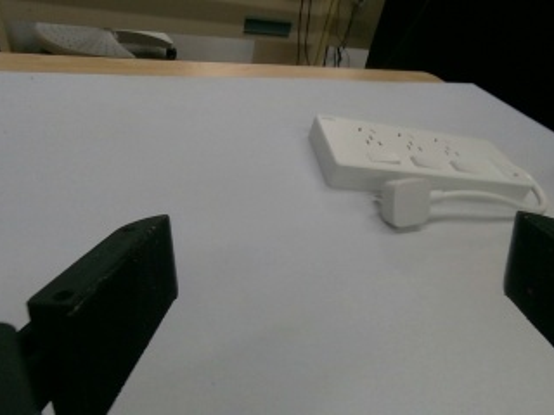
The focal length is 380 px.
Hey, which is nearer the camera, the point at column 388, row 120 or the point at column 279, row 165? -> the point at column 279, row 165
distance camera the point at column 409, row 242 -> approx. 28.3 cm
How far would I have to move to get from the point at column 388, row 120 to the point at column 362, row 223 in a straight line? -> approx. 21.9 cm
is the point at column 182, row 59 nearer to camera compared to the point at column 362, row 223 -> no
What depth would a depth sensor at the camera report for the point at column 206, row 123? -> approx. 36.0 cm
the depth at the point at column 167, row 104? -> approx. 37.1 cm
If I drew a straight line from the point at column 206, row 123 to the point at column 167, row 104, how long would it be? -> approx. 4.6 cm
